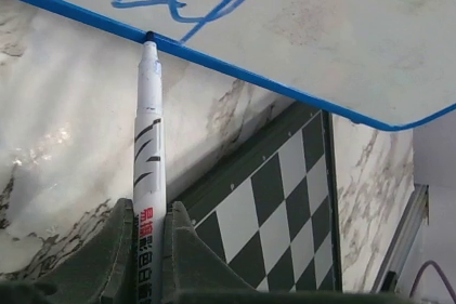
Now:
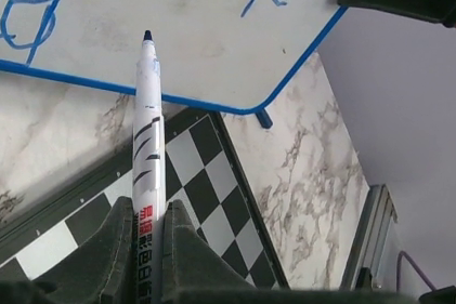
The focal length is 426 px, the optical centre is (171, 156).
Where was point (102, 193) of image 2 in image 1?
[213, 210]
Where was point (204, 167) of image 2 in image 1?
[305, 174]
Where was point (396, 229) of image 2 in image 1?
[424, 232]
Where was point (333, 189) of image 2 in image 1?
[387, 190]
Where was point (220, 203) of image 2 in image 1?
[310, 216]
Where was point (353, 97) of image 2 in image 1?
hidden
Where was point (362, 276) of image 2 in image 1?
[388, 281]
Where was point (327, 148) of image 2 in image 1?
[393, 145]
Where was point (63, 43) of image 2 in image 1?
[241, 27]
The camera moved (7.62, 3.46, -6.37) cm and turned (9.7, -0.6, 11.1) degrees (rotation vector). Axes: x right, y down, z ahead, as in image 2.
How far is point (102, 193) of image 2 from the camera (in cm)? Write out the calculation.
Same point in image 1: (213, 210)
Lens distortion: small
Corrected for the turn = (213, 210) rotated by (-9.7, 0.6, -11.1) degrees = (236, 275)
Parallax in x = 236 - 102 = 134 px
Pixels from centre = 236 - 171 = 65 px
Depth = (focal length * move right - pixels from centre * move ahead) / parallax = (426 * 7.62 - 65 * (-6.37)) / 134 = (3246.12 - (-414.05)) / 134 = 3660.17 / 134 = 27.3 cm
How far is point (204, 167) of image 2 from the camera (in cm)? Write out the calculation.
Same point in image 1: (305, 174)
Lens distortion: small
Corrected for the turn = (305, 174) rotated by (-9.7, 0.6, -11.1) degrees = (320, 220)
Parallax in x = 320 - 204 = 116 px
Pixels from centre = 320 - 171 = 149 px
Depth = (focal length * move right - pixels from centre * move ahead) / parallax = (426 * 7.62 - 149 * (-6.37)) / 116 = (3246.12 - (-949.13)) / 116 = 4195.25 / 116 = 36.2 cm
